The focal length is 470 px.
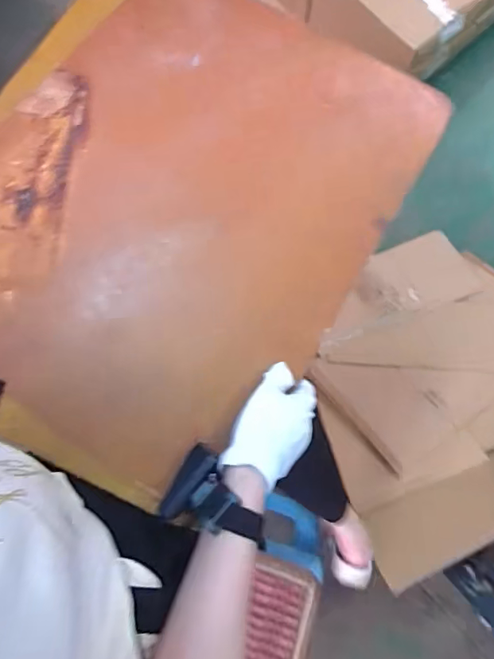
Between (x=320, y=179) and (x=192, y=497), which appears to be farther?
(x=320, y=179)

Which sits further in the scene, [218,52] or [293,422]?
[218,52]

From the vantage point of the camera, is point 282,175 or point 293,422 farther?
point 282,175

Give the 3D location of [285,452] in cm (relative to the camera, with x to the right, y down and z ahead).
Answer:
(3.9, 11.5, 47.7)

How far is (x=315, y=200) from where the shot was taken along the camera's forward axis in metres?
0.578

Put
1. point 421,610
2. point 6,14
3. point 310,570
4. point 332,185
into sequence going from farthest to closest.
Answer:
point 6,14
point 421,610
point 310,570
point 332,185

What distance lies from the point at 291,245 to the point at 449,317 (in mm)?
957

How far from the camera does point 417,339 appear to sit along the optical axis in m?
1.346

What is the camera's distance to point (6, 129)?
596mm

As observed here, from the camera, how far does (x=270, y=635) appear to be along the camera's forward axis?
0.943 m

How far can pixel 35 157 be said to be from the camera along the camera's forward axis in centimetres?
57.9

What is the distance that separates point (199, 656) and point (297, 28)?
2.430ft

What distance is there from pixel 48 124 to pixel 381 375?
3.406 ft

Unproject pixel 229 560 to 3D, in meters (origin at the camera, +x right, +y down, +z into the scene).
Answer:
(-0.015, 0.200, 0.447)

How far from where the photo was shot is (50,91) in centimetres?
60.9

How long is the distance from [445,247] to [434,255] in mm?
54

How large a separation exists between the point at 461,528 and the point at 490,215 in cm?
101.7

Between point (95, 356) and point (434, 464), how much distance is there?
90.5 cm

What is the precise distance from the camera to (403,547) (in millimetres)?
1027

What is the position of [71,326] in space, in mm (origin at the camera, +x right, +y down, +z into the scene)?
(-202, -9, 547)

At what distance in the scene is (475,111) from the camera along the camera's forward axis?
1537mm

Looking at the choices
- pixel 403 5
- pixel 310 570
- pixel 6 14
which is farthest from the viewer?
pixel 6 14

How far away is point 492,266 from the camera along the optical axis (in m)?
1.465
